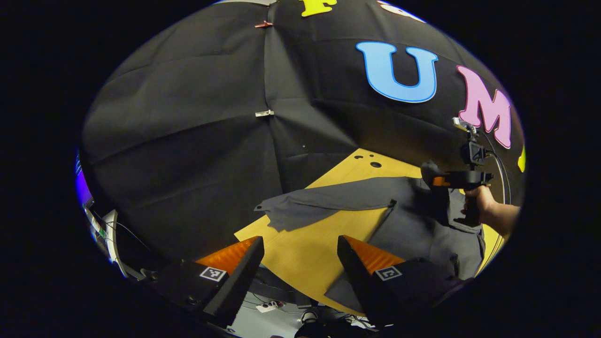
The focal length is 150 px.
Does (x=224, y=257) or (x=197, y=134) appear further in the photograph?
(x=197, y=134)

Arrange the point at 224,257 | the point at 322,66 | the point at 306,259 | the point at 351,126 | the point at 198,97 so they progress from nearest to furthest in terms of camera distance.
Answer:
1. the point at 224,257
2. the point at 306,259
3. the point at 198,97
4. the point at 322,66
5. the point at 351,126

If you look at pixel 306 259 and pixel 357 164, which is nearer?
pixel 306 259

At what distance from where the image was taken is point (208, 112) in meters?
0.488

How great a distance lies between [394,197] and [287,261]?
0.396m

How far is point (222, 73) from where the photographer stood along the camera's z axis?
1.455ft

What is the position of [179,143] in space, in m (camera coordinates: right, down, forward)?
(-0.483, -0.131, 0.445)

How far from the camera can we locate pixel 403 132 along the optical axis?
52.1cm

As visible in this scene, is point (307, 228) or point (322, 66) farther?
point (322, 66)

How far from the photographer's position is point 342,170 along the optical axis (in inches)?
24.80

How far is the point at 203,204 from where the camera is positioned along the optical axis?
589 mm

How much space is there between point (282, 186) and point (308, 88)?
2.074 feet

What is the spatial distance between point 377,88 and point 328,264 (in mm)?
684

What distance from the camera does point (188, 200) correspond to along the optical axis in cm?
53.1

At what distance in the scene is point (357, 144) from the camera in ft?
2.518

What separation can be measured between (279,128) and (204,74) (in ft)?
1.607

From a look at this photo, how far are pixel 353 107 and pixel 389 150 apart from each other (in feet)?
0.968

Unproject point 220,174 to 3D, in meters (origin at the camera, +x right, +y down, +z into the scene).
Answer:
(-0.362, 0.008, 0.618)

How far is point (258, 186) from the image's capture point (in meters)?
0.769

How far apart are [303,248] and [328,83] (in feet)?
2.426

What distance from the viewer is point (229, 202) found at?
683 mm

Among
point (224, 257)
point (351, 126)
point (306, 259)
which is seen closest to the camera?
point (224, 257)

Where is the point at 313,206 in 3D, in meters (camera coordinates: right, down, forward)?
(0.038, 0.114, 0.432)
